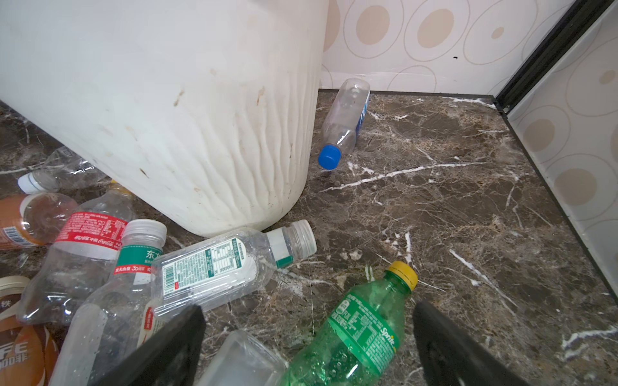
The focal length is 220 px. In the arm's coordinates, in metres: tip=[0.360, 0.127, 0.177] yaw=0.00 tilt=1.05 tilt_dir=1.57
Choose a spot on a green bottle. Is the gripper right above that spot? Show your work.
Green bottle: at (351, 351)
Spot straight below the gripper: (307, 331)
Error right in the picture: about 0.037 m
Error up in the picture: about -0.016 m
Picture right, in the arm's axes = (cos(yaw), sin(yaw)) = (cos(0.00), sin(0.00)) = (1.000, 0.000)
Picture up, in the arm's axes = (-sin(yaw), cos(yaw)) = (0.000, 1.000)
Move = error right * picture right + error up * picture up = 0.037 * (1.000, 0.000) + (-0.016) * (0.000, 1.000) = (0.037, -0.016) m
New position = tip + move = (0.360, 0.127) + (0.037, -0.016) = (0.397, 0.111) m
Length of the move = sqrt(0.037^2 + (-0.016)^2) = 0.040 m
Lined up (within 0.02 m)? 0.040 >= 0.02, so no
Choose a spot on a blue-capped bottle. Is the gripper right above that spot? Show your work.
Blue-capped bottle: at (344, 119)
Spot straight below the gripper: (307, 331)
Error right in the picture: about 0.057 m
Error up in the picture: about 0.249 m
Picture right, in the arm's axes = (cos(yaw), sin(yaw)) = (cos(0.00), sin(0.00)) = (1.000, 0.000)
Picture up, in the arm's axes = (-sin(yaw), cos(yaw)) = (0.000, 1.000)
Move = error right * picture right + error up * picture up = 0.057 * (1.000, 0.000) + 0.249 * (0.000, 1.000) = (0.057, 0.249) m
New position = tip + move = (0.360, 0.127) + (0.057, 0.249) = (0.417, 0.376) m
Length of the move = sqrt(0.057^2 + 0.249^2) = 0.255 m
Lined up (within 0.02 m)? 0.255 >= 0.02, so no
